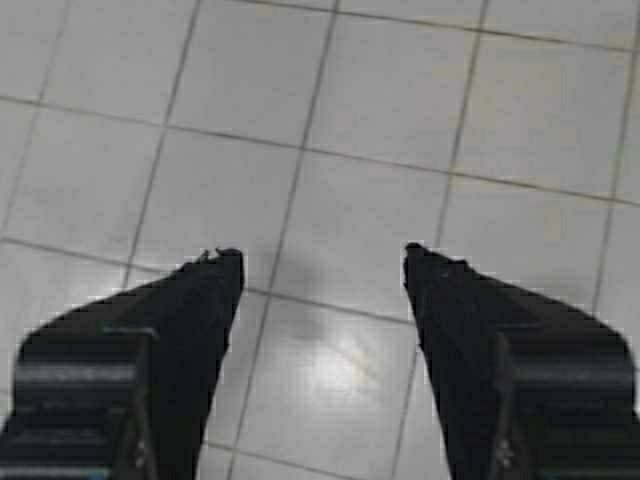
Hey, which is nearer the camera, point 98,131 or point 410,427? point 410,427
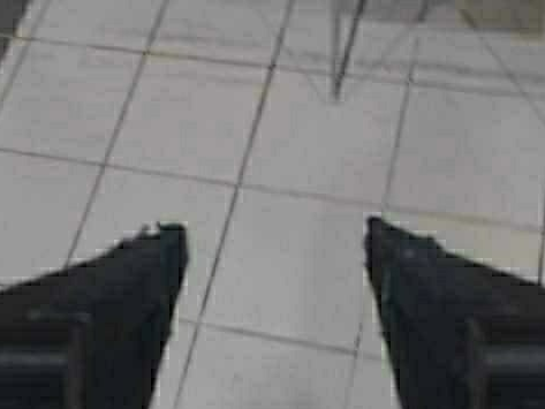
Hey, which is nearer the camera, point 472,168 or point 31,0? point 472,168
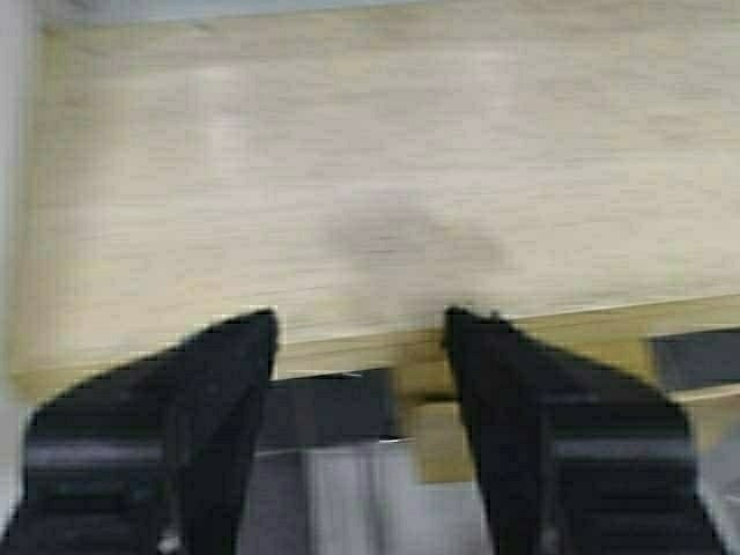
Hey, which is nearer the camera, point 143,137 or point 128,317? point 128,317
